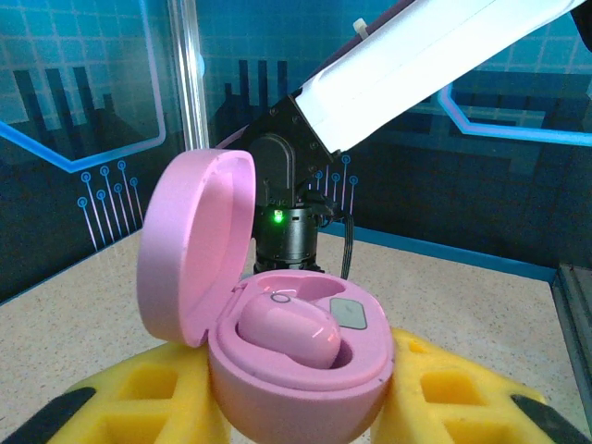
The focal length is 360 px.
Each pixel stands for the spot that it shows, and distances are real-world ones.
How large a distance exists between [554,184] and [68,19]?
2.559ft

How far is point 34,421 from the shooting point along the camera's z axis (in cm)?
5.3

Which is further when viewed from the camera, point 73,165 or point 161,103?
point 161,103

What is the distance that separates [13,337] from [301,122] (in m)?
0.457

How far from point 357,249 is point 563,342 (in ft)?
1.034

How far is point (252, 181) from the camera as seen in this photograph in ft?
0.314

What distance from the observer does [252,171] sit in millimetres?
93

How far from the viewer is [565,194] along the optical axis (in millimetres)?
549

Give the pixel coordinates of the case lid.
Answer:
(191, 252)

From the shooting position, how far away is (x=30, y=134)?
0.518 m

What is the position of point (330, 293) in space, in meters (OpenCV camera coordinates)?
(0.010, 0.020, 0.102)

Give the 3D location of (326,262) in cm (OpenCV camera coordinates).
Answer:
(5.1, 6.8, 59.9)

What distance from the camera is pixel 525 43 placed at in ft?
1.640

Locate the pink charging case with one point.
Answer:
(294, 388)

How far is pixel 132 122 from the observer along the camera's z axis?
2.194 ft

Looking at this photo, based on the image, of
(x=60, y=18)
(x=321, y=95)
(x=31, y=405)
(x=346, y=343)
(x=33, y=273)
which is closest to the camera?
(x=346, y=343)

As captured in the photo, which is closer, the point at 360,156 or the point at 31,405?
the point at 31,405

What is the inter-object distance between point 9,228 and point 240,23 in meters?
0.514

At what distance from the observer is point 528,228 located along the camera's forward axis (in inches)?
23.31
